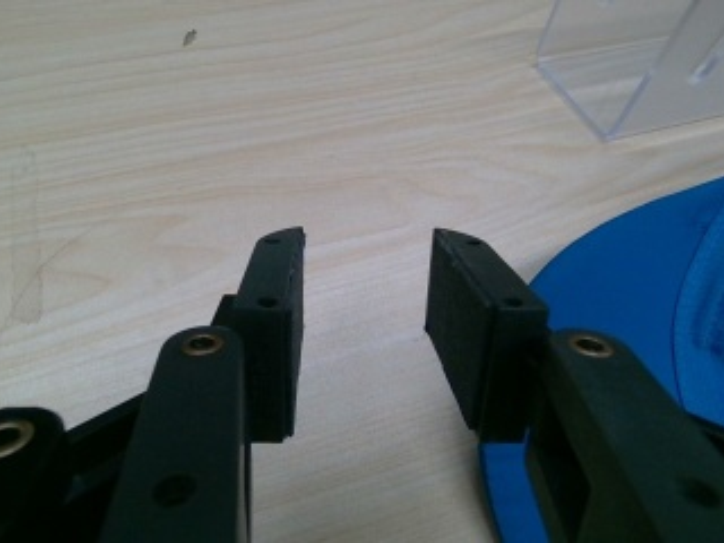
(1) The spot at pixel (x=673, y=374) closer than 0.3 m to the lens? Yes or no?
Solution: yes
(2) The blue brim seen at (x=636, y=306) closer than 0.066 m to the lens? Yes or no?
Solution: no
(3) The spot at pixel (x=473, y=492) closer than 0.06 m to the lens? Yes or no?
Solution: no
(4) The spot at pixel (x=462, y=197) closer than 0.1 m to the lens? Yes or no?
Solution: no
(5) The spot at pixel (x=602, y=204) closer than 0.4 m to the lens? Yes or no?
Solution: yes
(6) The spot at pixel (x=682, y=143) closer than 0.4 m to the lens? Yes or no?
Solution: yes
